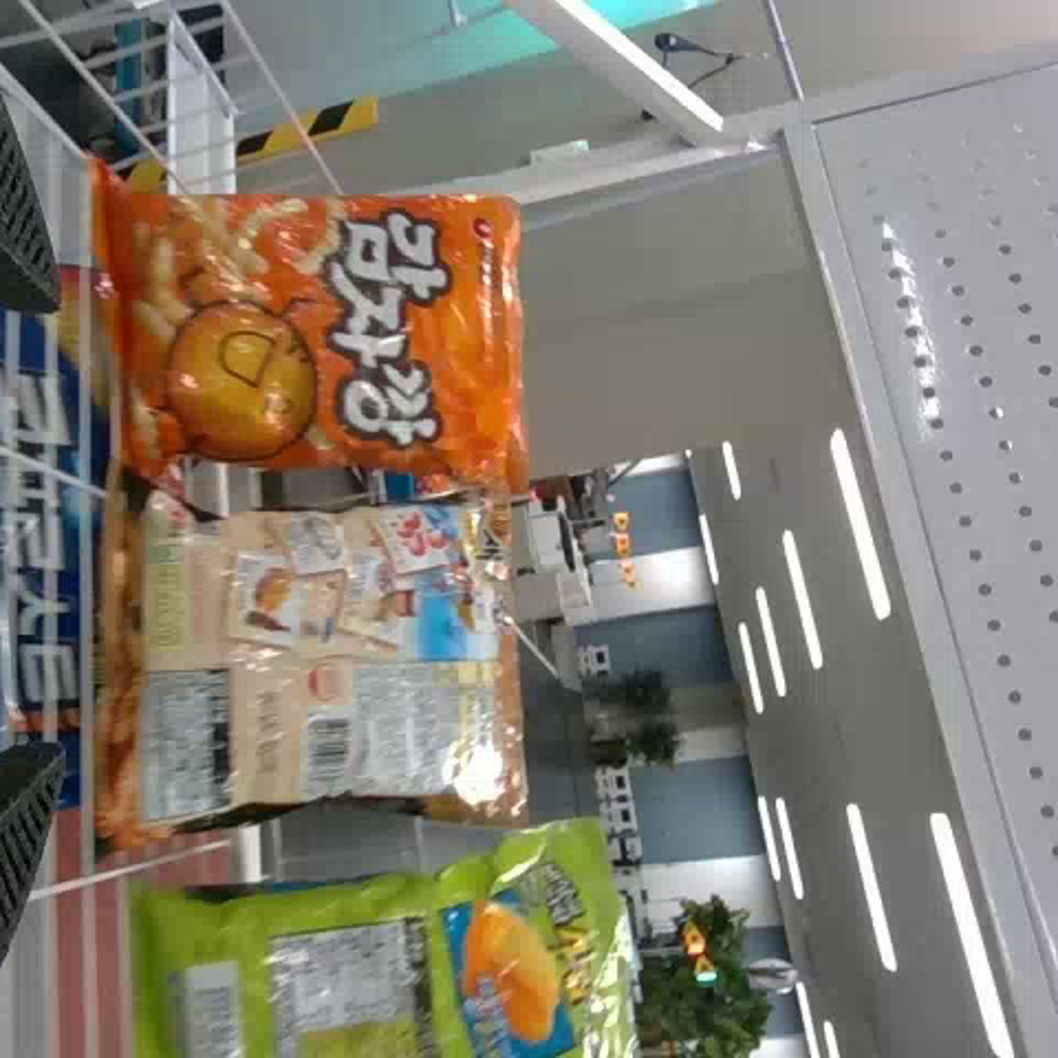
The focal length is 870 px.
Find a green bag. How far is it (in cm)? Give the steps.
Position in the image: (497, 957)
Endpoints: (133, 938), (629, 938)
Size in the image = 629 - 133 = 496 px
Physical size ≈ 22.4 cm
Distance = focal length · physical size / size in the image = 870 · 22.4 / 496 = 39.3 cm
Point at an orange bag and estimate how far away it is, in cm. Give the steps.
Position in the image: (296, 331)
Endpoints: (112, 320), (522, 335)
Size in the image = √((522 - 112)² + (335 - 320)²) = 410 px
Physical size ≈ 21.2 cm
Distance = focal length · physical size / size in the image = 870 · 21.2 / 410 = 45.0 cm
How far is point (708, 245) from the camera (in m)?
1.62
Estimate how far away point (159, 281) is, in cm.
40.5
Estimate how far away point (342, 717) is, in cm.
37.3
